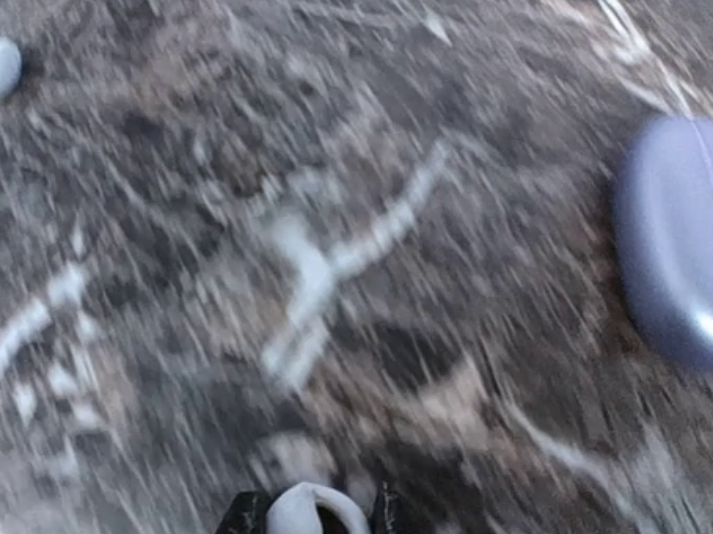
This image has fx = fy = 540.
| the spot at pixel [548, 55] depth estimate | 0.145 m |
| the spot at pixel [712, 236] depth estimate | 0.100 m |
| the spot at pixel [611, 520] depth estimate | 0.104 m |
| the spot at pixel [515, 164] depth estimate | 0.131 m |
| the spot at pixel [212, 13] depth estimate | 0.143 m |
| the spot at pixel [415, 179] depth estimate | 0.128 m |
